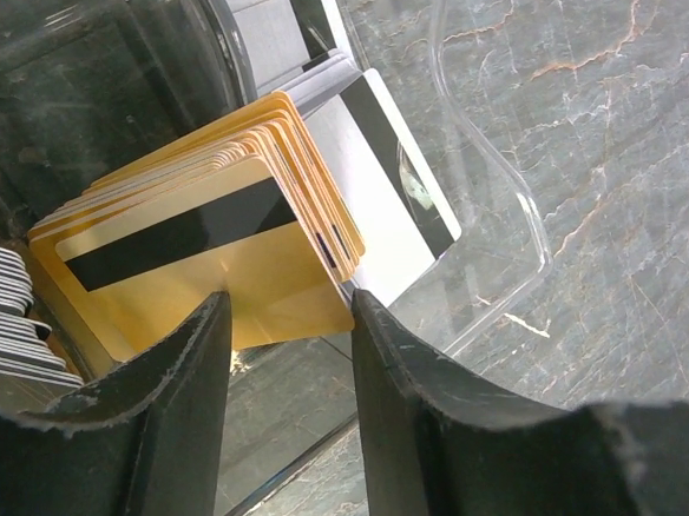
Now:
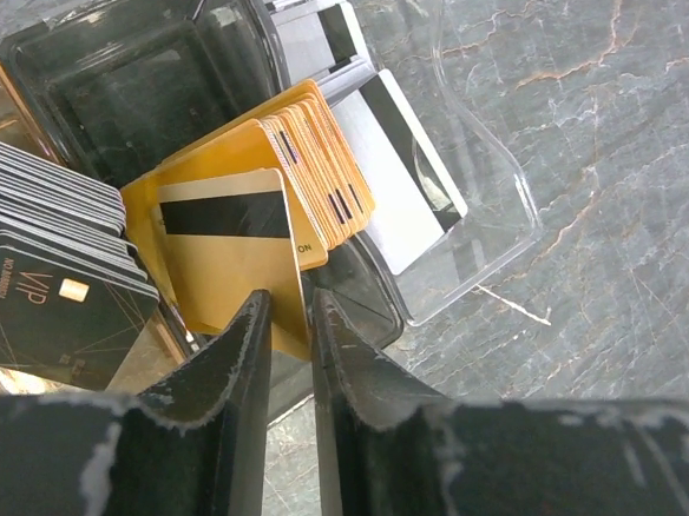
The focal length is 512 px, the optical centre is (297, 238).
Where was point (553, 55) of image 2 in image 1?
[571, 43]
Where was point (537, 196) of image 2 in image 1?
[545, 201]
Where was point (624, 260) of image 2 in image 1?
[624, 266]
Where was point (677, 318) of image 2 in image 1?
[668, 323]
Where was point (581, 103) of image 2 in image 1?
[595, 97]
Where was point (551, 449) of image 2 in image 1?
on the gripper
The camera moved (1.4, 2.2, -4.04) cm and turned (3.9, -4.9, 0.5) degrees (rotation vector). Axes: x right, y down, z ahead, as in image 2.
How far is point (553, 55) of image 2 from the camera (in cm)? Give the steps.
In image 1: (571, 43)
Lens distortion: small
With the camera's turn undone = (571, 43) rotated by (-3.9, 4.9, -0.5) degrees = (621, 71)
Parallax in x = 621 - 553 = 68 px
Pixels from centre = 621 - 297 = 324 px
Depth = (focal length · move right - pixels from centre · move ahead) / parallax = (512 · 1.4 - 324 · (-4.04)) / 68 = (716.8 - (-1308.96)) / 68 = 2025.76 / 68 = 29.8 cm
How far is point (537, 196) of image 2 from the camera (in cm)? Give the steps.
In image 1: (545, 201)
Lens distortion: small
With the camera's turn undone = (545, 201) rotated by (-3.9, 4.9, -0.5) degrees = (601, 233)
Parallax in x = 601 - 537 = 64 px
Pixels from centre = 601 - 297 = 304 px
Depth = (focal length · move right - pixels from centre · move ahead) / parallax = (512 · 1.4 - 304 · (-4.04)) / 64 = (716.8 - (-1228.16)) / 64 = 1944.96 / 64 = 30.4 cm
